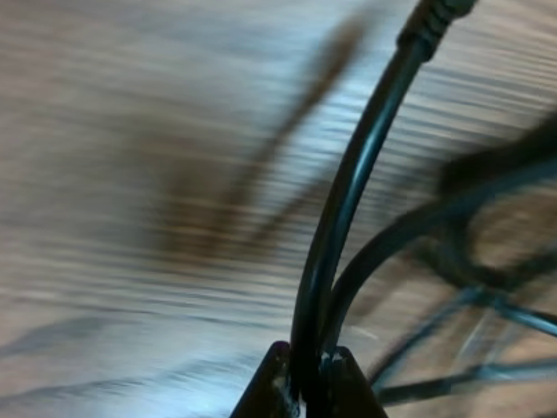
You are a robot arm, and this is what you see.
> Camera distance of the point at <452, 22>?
0.137 m, roughly.
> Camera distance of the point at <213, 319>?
0.140 m, roughly.
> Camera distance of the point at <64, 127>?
0.131 m, roughly.
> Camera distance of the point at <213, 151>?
0.135 m, roughly.
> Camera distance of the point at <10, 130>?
0.130 m, roughly.
